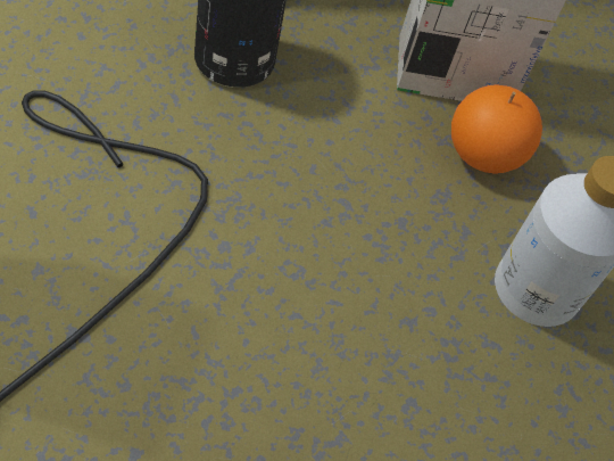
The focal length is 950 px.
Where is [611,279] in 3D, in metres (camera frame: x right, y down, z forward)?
(0.222, 0.036, 0.705)

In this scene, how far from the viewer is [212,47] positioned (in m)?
0.72

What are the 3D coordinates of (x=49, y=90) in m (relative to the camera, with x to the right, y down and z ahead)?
(-0.199, -0.108, 0.725)

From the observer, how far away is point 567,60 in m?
0.83

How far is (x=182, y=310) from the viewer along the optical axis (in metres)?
0.64

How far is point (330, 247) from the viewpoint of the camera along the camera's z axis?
683mm

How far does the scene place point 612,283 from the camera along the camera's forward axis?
703 millimetres

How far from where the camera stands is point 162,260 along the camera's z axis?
2.137 ft

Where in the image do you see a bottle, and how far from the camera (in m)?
(570, 243), 0.597 m

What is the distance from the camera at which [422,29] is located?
2.364ft

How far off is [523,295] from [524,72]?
19.3 centimetres

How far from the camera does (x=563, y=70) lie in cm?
82.0
